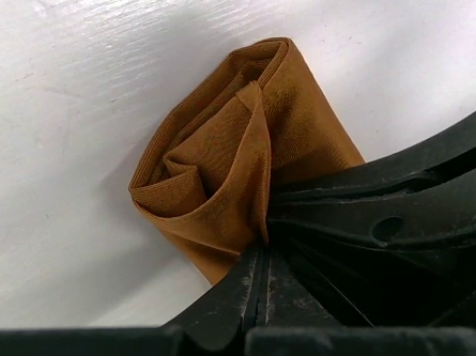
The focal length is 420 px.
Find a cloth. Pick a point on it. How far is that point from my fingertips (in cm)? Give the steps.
Where the fingertips would meet: at (265, 251), depth ≈ 14.9 cm
Cloth: at (259, 129), depth ≈ 13.7 cm
Ahead = object depth − fingertip depth = 13.7 − 14.9 = -1.2 cm
Right of the fingertips ≈ -0.2 cm
Down from the fingertips ≈ -4.1 cm
Total distance = √(ahead² + right² + down²) = √((-1.2)² + (-0.2)² + (-4.1)²) = 4.3 cm
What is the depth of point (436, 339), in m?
0.033
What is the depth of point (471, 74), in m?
0.234
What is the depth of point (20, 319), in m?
0.140
